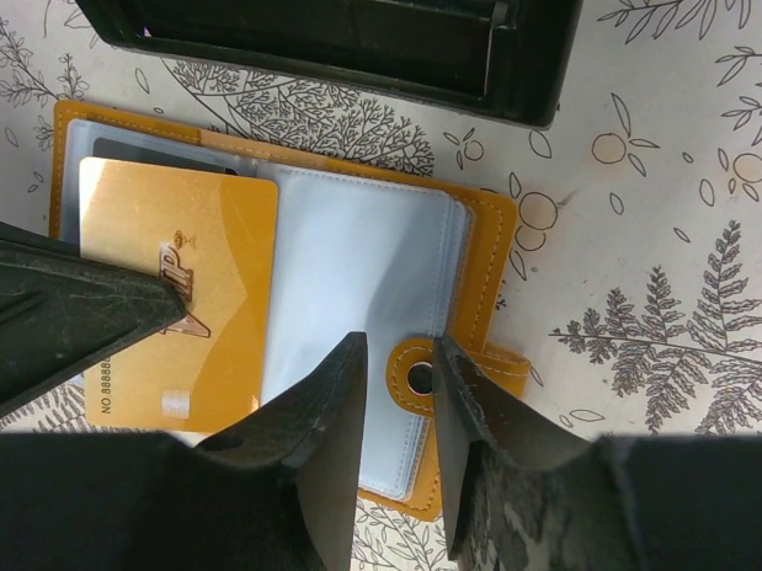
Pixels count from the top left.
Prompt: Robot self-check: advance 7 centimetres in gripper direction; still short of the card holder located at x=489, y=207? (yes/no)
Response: No

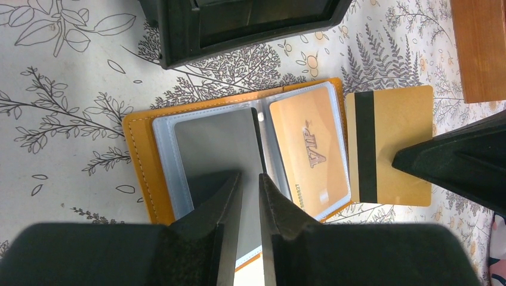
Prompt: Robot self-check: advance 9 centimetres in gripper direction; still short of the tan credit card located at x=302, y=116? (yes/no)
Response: No

